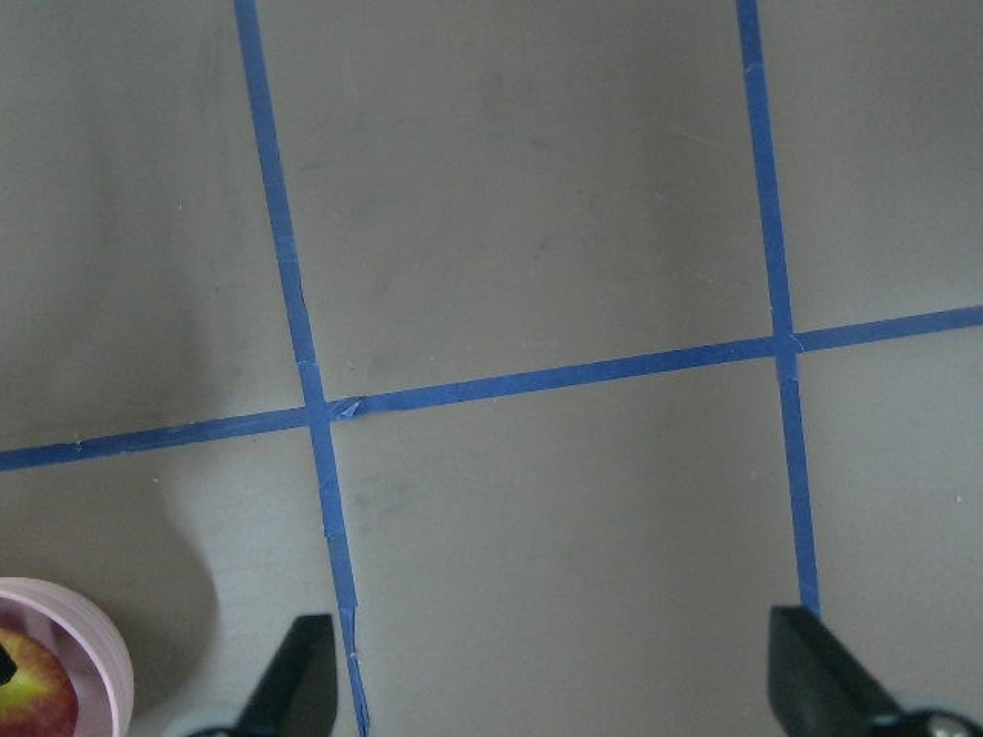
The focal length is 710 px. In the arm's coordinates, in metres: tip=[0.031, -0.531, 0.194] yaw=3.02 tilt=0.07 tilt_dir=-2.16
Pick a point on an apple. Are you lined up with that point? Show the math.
Apple: pixel (39, 702)
Going straight down, the gripper lands at: (509, 471)
Offset right in the picture ≈ -0.211 m
Offset up in the picture ≈ -0.089 m
Picture right, in the arm's axes = (cos(yaw), sin(yaw)) = (cos(3.02), sin(3.02)) = (-0.993, 0.121)
Picture up, in the arm's axes = (-sin(yaw), cos(yaw)) = (-0.121, -0.993)
Move = offset right × picture right + offset up × picture up = -0.211 × (-0.993, 0.121) + (-0.089) × (-0.121, -0.993) = (0.220, 0.063) m
Goal = tip + move = (0.031, -0.531) + (0.220, 0.063) = (0.251, -0.468) m
Distance to move = √(0.220² + 0.063²) = 0.229 m
Lined up (within 0.02 m)? 0.229 ≥ 0.02, so no
